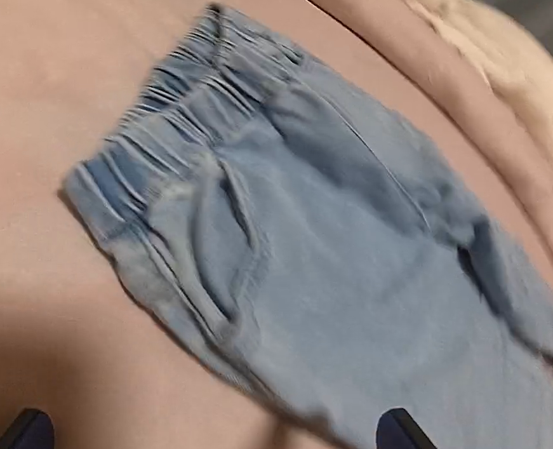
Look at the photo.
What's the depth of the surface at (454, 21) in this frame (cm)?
57.8 cm or so.
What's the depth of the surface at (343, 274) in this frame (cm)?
18.8 cm or so.
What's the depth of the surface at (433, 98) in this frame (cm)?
47.7 cm or so.
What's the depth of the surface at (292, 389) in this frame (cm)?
13.9 cm or so.
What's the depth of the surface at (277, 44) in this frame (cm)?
27.4 cm or so.
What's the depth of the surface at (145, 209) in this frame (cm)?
14.1 cm or so.
